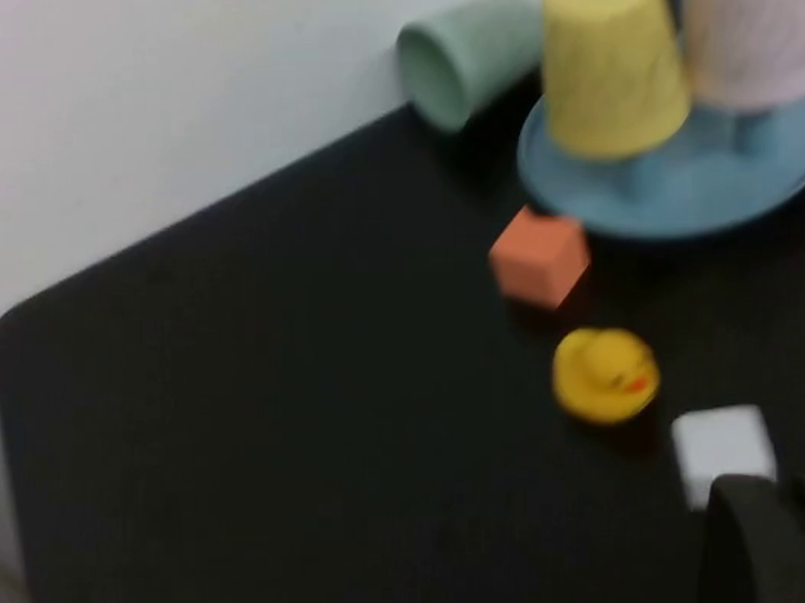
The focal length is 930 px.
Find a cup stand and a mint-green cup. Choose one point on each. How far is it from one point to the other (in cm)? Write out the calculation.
Cup stand: at (787, 174), depth: about 56.2 cm
Mint-green cup: at (467, 56), depth: about 66.1 cm
Difference across the image: about 21.0 cm
Depth difference = 66.1 - 56.2 = 9.9 cm
Straight-line distance = sqrt(difference across the image^2 + depth difference^2) = sqrt(21.0^2 + 9.9^2) = 23.2 cm
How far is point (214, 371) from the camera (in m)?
0.584
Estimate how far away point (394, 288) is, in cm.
59.6
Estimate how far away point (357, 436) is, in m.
0.518
